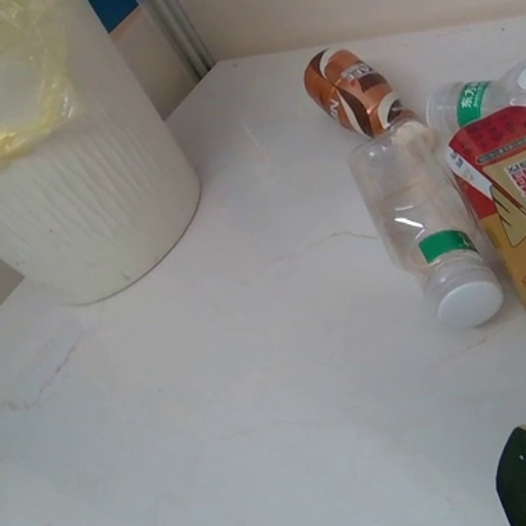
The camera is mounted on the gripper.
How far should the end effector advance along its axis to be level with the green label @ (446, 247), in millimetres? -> about 225 millimeters
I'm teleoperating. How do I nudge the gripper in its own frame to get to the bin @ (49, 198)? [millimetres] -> 158 millimeters left, 97 millimeters down, 370 millimeters forward
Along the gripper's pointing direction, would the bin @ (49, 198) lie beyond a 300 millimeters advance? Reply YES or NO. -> YES
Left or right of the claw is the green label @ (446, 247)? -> right
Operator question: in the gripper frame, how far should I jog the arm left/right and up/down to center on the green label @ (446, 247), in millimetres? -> 129 millimeters right, 71 millimeters down
